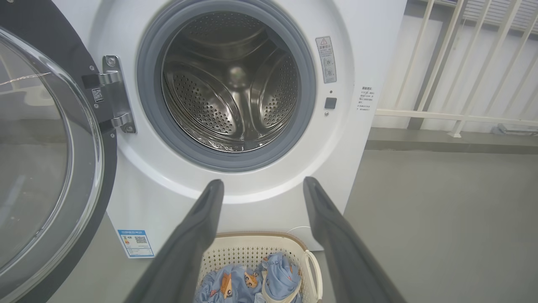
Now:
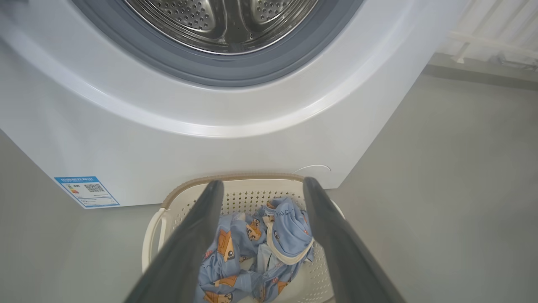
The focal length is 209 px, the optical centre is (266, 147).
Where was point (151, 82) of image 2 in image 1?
[190, 167]
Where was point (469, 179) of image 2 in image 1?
[468, 246]
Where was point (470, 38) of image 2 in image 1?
[460, 115]
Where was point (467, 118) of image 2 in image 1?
[467, 188]
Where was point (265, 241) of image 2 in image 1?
[260, 290]
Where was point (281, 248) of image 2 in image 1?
[270, 293]
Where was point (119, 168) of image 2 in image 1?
[161, 223]
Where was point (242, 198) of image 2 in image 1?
[245, 253]
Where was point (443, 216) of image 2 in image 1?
[438, 282]
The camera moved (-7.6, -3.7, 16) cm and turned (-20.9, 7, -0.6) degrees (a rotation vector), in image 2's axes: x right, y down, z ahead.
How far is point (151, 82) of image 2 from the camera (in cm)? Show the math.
Same point in image 1: (190, 167)
Lens distortion: small
Without the rotation = (190, 167) rotated by (20.9, -7, 0.6) degrees = (156, 87)
Disparity in x = 156 - 151 = 5 px, too small to triangulate
Estimated depth ~ 25.4 cm
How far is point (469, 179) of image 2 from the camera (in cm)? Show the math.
Same point in image 1: (468, 246)
Lens distortion: too large to triangulate
Estimated depth ~ 63.8 cm
